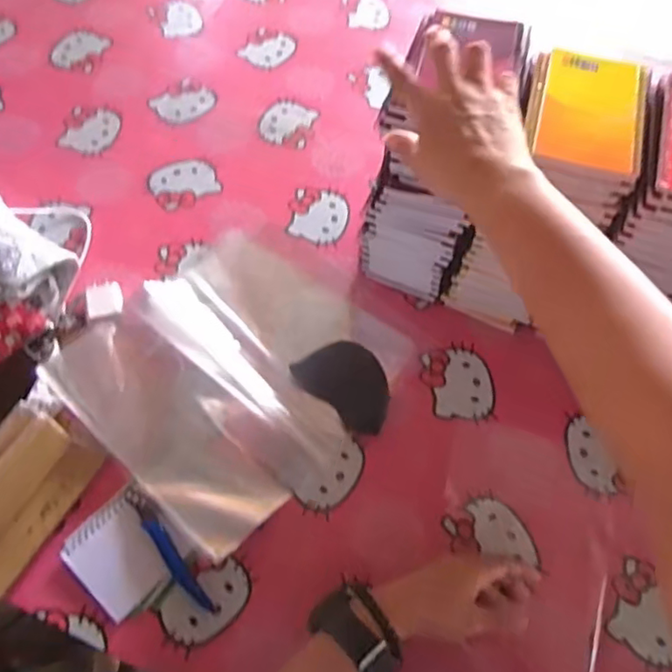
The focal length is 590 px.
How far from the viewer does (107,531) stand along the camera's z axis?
533mm

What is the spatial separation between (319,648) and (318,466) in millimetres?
169

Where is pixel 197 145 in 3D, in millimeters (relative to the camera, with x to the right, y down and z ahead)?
(-177, -243, 756)

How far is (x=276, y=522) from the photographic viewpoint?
0.546 meters

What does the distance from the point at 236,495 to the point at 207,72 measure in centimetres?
58.4

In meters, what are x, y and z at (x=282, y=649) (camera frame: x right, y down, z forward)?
(-0.045, 0.266, 0.502)

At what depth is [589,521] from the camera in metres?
0.544

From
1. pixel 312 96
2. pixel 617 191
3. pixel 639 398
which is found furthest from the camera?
pixel 312 96

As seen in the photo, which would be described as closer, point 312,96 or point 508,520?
point 508,520

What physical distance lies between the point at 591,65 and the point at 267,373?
1.332 feet

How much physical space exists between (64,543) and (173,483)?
0.105m

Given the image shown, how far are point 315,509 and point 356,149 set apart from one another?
450mm

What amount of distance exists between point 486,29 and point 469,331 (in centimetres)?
29.4

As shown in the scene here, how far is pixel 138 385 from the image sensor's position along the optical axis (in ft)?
1.918

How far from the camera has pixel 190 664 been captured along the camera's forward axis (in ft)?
1.617

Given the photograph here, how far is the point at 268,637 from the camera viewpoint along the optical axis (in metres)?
0.507

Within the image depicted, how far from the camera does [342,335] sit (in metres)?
0.627

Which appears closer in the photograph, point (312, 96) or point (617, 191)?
point (617, 191)

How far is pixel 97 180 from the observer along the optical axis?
72.1cm

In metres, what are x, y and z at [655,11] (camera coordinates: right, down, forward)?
(0.495, -0.502, 0.916)

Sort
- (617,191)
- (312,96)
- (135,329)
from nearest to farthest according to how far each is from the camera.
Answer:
(617,191)
(135,329)
(312,96)

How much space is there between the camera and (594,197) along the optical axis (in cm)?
48.1

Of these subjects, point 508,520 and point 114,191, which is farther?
point 114,191
